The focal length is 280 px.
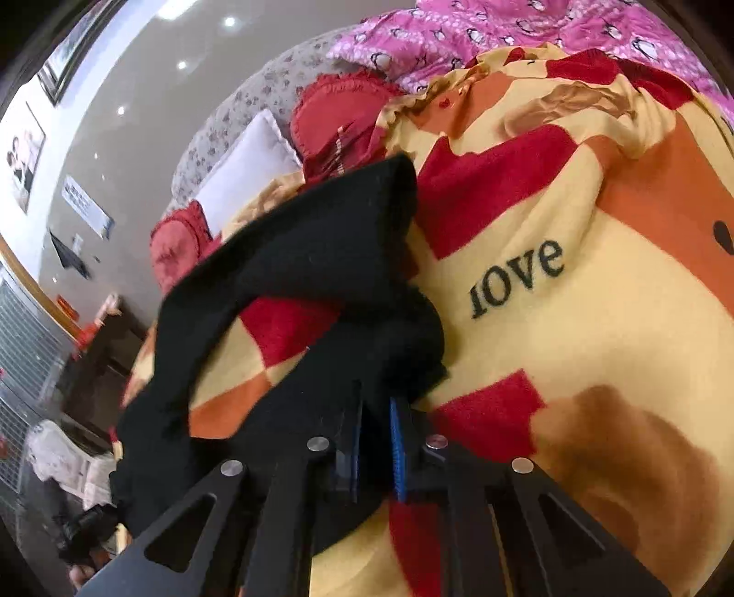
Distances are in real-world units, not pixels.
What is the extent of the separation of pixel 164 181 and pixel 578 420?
1488 millimetres

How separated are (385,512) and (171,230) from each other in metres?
0.954

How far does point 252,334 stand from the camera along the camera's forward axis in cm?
19.2

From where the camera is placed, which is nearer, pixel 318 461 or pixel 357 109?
pixel 318 461

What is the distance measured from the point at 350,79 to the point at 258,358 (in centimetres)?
68.3

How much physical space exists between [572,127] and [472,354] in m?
0.162

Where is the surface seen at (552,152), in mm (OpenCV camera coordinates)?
(106, -96, 121)

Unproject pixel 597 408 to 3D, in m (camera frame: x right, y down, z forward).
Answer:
(0.084, 0.034, 0.076)

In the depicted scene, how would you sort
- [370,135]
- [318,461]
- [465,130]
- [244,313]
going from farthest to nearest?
[370,135], [465,130], [244,313], [318,461]

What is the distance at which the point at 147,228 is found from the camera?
3.509 feet

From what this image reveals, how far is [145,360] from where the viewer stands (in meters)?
0.607

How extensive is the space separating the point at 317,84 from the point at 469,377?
30.62 inches

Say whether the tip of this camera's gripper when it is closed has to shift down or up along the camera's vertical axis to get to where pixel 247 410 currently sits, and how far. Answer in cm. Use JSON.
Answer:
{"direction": "down", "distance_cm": 3.4}

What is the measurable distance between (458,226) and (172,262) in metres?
0.944

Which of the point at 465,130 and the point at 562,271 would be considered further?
the point at 465,130

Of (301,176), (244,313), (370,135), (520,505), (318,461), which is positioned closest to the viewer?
(520,505)

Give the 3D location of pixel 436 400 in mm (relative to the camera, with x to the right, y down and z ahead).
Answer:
(27, 36, 114)

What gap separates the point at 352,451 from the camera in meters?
0.077

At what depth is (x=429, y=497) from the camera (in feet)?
0.207

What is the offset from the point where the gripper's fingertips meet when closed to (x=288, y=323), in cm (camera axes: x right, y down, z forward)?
(-5.7, -3.1, 5.3)

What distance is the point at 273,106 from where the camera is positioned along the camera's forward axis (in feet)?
1.961

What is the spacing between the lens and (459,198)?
143 mm

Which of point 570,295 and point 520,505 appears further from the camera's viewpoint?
point 570,295

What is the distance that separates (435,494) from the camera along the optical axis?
63 mm

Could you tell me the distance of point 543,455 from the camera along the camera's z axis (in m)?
0.080

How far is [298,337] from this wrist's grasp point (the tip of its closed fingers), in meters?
0.075

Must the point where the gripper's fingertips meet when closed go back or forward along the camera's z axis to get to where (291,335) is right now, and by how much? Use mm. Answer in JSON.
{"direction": "forward", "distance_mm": 53}
